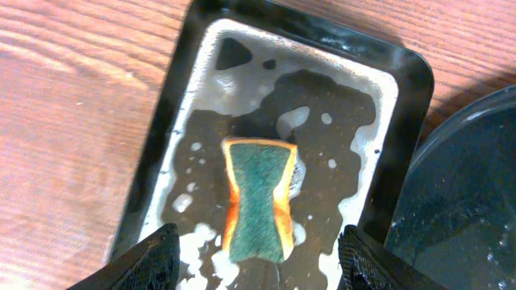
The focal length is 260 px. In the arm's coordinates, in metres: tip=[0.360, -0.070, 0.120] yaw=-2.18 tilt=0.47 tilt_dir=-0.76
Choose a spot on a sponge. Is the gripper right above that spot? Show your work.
Sponge: pixel (260, 158)
Where the gripper would land: (248, 192)
Offset right in the image: about 0.008 m
Offset up in the image: about 0.025 m
Image right, in the arm's axes = (cos(yaw), sin(yaw)) = (cos(-2.18), sin(-2.18)) = (-0.572, -0.820)
Image up, in the arm's axes = (-sin(yaw), cos(yaw)) = (0.820, -0.572)
Move = offset right * image right + offset up * image up = 0.008 * (-0.572, -0.820) + 0.025 * (0.820, -0.572) = (0.016, -0.021) m
Goal = tip + move = (0.360, -0.070) + (0.016, -0.021) = (0.376, -0.091) m
Length of the move = sqrt(0.016^2 + (-0.021)^2) = 0.026 m
Lined up (within 0.02 m)? 0.026 >= 0.02, so no
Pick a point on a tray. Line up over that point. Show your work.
Tray: pixel (278, 76)
Where the gripper would land: (248, 192)
Offset right in the image: about 0.025 m
Offset up in the image: about 0.094 m
Image right, in the arm's axes = (cos(yaw), sin(yaw)) = (cos(-2.18), sin(-2.18)) = (-0.572, -0.820)
Image up, in the arm's axes = (-sin(yaw), cos(yaw)) = (0.820, -0.572)
Move = offset right * image right + offset up * image up = 0.025 * (-0.572, -0.820) + 0.094 * (0.820, -0.572) = (0.063, -0.074) m
Goal = tip + move = (0.360, -0.070) + (0.063, -0.074) = (0.423, -0.144) m
Length of the move = sqrt(0.063^2 + (-0.074)^2) = 0.097 m
Lined up before the move (within 0.02 m)? 0.097 >= 0.02, so no
